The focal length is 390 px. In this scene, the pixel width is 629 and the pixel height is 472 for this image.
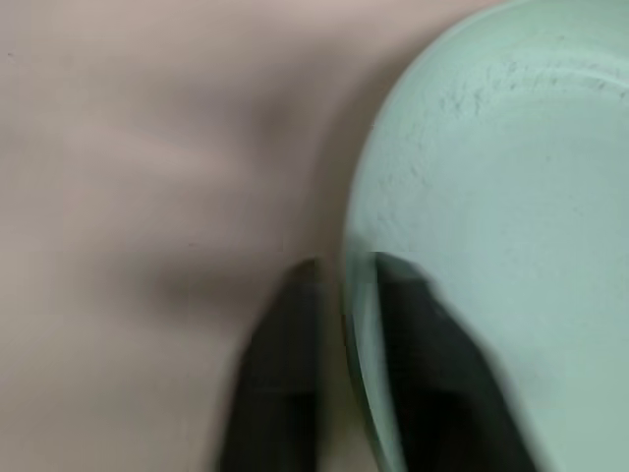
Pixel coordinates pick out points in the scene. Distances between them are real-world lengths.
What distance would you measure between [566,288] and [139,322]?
0.130 meters

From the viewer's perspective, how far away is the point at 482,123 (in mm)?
126

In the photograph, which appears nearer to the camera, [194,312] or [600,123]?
[194,312]

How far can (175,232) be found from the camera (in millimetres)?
109

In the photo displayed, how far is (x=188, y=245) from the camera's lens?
109 mm

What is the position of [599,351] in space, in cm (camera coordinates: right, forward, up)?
(9.2, 12.2, -3.7)

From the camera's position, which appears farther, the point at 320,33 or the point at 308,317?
the point at 320,33

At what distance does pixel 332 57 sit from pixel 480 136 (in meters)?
0.055

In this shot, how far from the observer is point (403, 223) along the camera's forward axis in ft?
0.371

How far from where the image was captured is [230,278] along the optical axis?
10.7 cm

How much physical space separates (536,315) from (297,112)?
97mm

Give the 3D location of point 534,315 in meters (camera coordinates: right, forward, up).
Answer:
(0.069, 0.119, -0.025)

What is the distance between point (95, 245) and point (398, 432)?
0.089m

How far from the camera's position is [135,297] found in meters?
0.104

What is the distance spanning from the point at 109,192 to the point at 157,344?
4.5 cm

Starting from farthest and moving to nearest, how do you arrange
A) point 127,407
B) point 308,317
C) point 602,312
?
1. point 602,312
2. point 127,407
3. point 308,317

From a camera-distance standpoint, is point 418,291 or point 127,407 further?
point 127,407

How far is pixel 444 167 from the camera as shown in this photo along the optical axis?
0.396 feet

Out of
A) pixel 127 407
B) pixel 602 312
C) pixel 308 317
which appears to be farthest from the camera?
pixel 602 312

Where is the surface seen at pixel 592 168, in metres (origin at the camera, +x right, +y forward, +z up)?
(0.099, 0.135, 0.024)

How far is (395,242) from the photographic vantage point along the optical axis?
11.0cm

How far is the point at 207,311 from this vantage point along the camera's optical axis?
104 millimetres

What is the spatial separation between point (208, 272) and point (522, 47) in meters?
0.128
